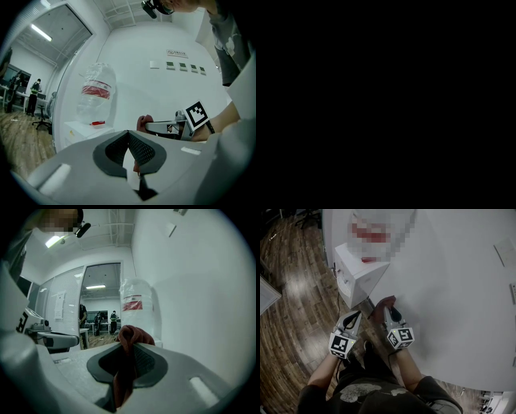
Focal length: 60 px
Of the spot at pixel (144,61) and the spot at pixel (151,123), which sits deeper in the scene? Answer: the spot at pixel (144,61)
From this vantage point, how far off is the spot at pixel (166,136)? A rough figure will do. Answer: 163 millimeters
Check which of the spot at pixel (102,117) and the spot at pixel (167,127) is farther from the camera. Answer: the spot at pixel (102,117)
Of the two, the spot at pixel (96,129) and the spot at pixel (130,51), which one is farther back? Answer: the spot at pixel (130,51)
